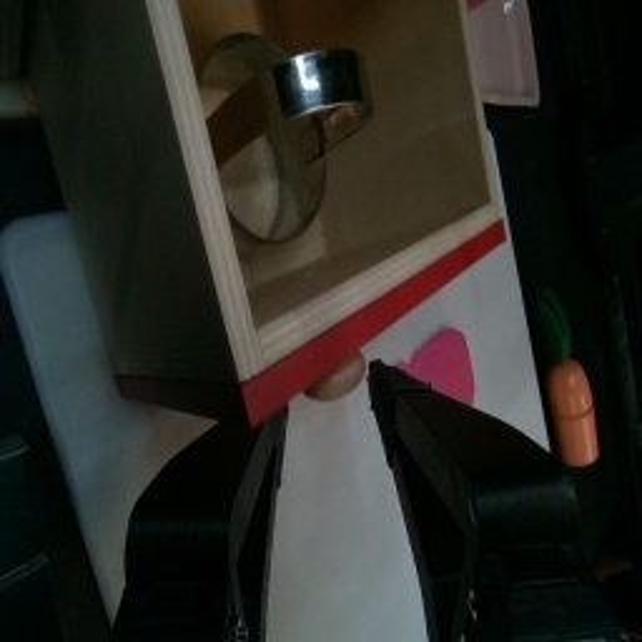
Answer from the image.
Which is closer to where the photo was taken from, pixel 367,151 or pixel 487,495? Pixel 487,495
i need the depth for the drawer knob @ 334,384 120 millimetres
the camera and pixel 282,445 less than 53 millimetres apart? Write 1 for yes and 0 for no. 0
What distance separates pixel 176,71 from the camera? 64 millimetres
